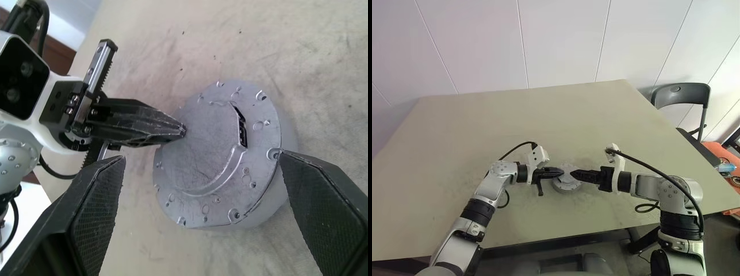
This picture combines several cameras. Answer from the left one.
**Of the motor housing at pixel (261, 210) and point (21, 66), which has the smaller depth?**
I'd say the motor housing at pixel (261, 210).

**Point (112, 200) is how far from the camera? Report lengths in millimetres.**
Maybe 86 mm.

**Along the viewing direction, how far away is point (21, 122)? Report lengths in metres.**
Point (21, 122) sits about 0.15 m away.

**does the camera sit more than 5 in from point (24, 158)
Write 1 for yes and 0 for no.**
1

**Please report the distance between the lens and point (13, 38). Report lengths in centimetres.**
Maybe 13 cm.

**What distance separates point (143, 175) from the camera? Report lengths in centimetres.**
Maybe 23 cm.

